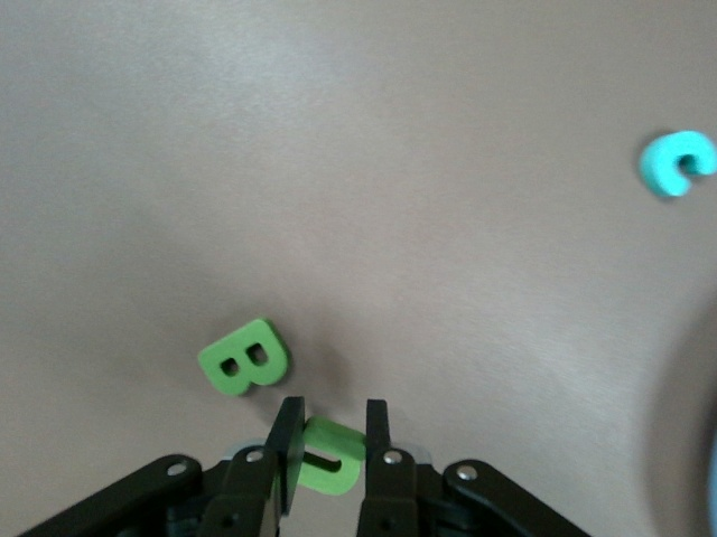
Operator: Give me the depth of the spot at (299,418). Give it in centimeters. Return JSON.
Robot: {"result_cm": 15.1}
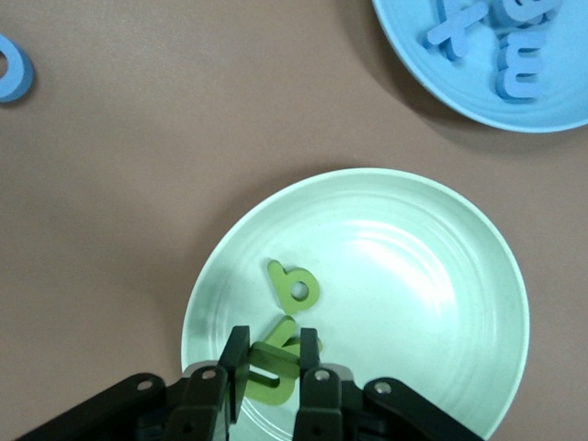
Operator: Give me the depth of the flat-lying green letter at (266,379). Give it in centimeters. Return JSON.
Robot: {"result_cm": 15.3}
